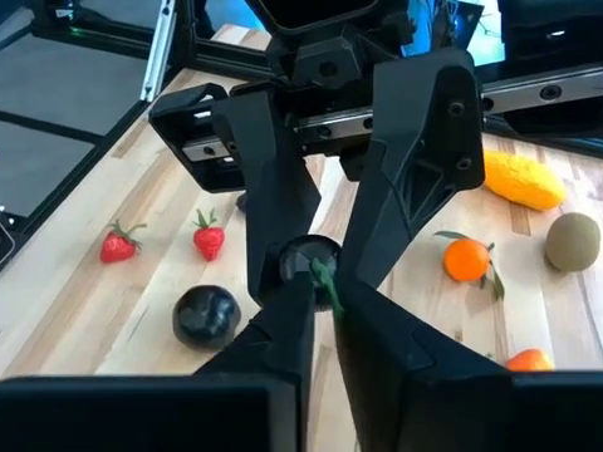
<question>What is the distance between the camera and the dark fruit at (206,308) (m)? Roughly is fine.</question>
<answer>0.34 metres</answer>
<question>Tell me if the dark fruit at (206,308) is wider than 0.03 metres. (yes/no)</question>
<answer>yes</answer>
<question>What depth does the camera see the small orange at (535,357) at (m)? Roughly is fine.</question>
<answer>0.36 metres</answer>
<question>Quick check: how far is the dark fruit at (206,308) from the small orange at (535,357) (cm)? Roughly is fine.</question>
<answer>29 centimetres</answer>
